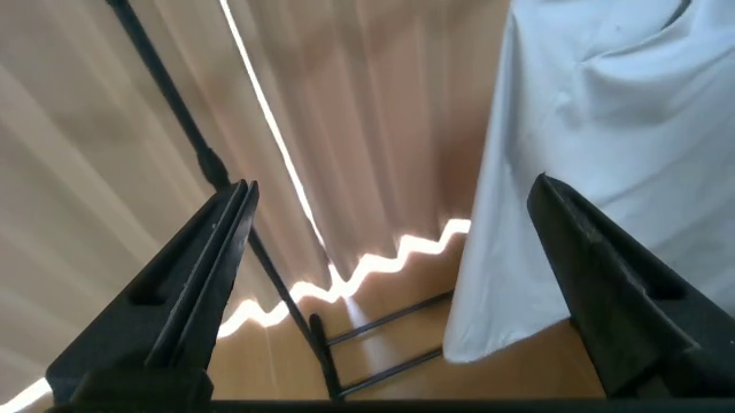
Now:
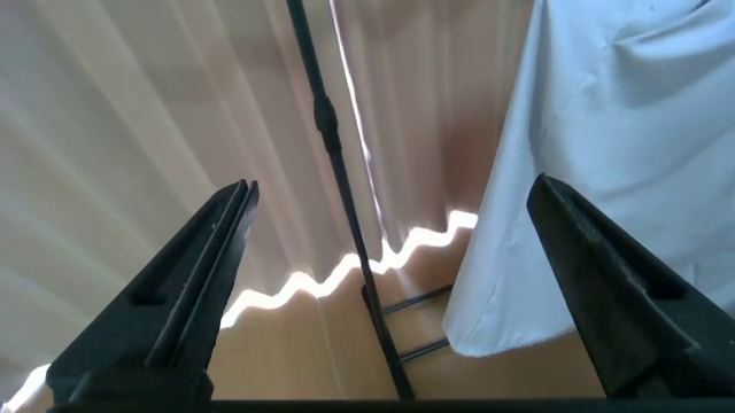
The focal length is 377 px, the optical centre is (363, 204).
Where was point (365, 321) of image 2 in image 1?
[312, 352]
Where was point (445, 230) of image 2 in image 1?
[395, 255]
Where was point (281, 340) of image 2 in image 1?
[228, 373]
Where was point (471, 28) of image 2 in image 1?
[392, 64]
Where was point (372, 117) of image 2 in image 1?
[301, 152]
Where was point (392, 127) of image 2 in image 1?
[323, 161]
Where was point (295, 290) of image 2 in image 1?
[244, 319]
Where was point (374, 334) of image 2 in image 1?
[320, 365]
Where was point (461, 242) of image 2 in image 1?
[413, 267]
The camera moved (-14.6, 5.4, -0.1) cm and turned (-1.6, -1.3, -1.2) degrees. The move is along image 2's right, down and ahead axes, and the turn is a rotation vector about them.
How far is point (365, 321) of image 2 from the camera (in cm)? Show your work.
In image 1: (312, 352)
Lens distortion: small
Corrected for the turn = (312, 352) rotated by (1.6, 1.3, 1.2) degrees = (318, 339)
Shift in x = 318 - 365 = -47 px
Pixels from centre = 318 - 363 = -45 px
Depth = (focal length · move right - pixels from centre · move ahead) / shift = (377 · (-14.6) - (-45) · (-0.1)) / (-47) = (-5504.2 - 4.5) / (-47) = -5508.7 / (-47) = 117.2 cm
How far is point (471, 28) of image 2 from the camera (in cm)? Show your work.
In image 1: (392, 64)
Lens distortion: small
Corrected for the turn = (392, 64) rotated by (1.6, 1.3, 1.2) degrees = (404, 52)
Shift in x = 404 - 471 = -67 px
Pixels from centre = 404 - 363 = 41 px
Depth = (focal length · move right - pixels from centre · move ahead) / shift = (377 · (-14.6) - 41 · (-0.1)) / (-67) = (-5504.2 - (-4.1)) / (-67) = -5500.1 / (-67) = 82.1 cm
